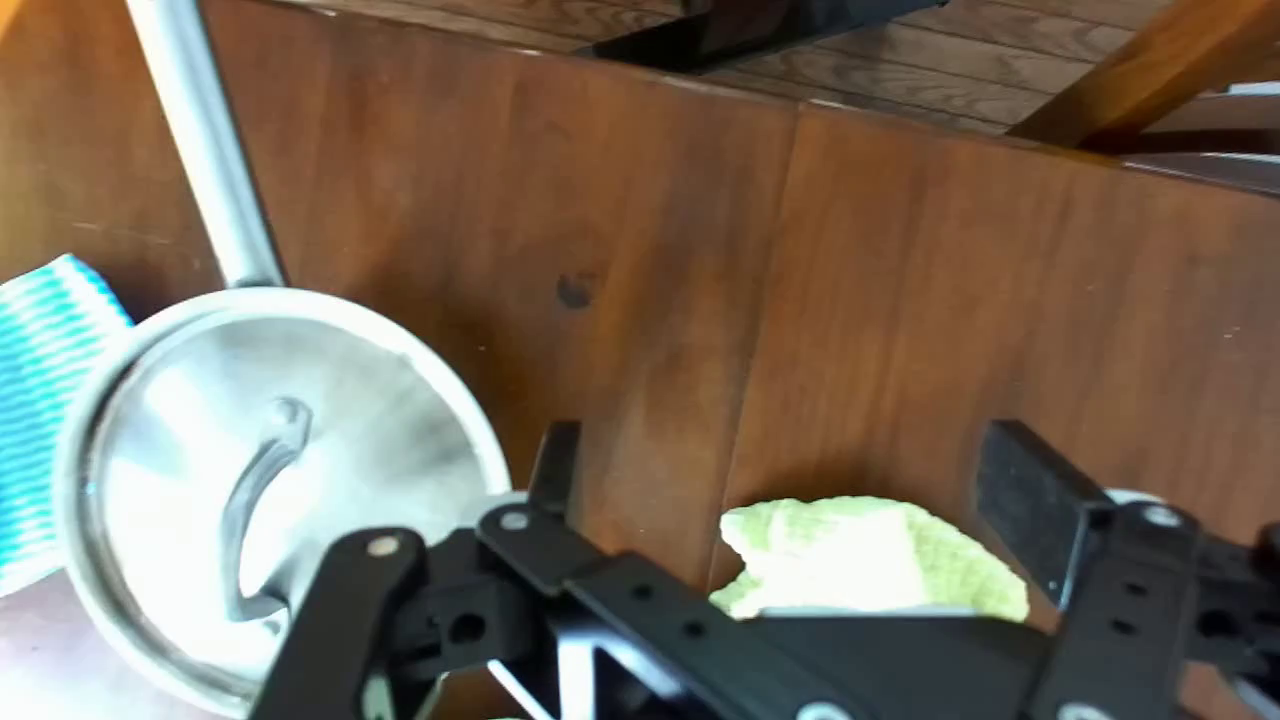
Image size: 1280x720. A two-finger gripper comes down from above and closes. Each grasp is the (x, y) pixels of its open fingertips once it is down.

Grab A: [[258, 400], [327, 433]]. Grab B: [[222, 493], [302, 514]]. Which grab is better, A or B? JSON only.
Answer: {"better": "B", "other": "slips"}

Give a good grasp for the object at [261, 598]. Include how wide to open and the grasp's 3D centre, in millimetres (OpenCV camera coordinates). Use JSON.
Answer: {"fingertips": [[237, 468], [307, 494]], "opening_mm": 31, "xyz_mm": [-152, 48, 301]}

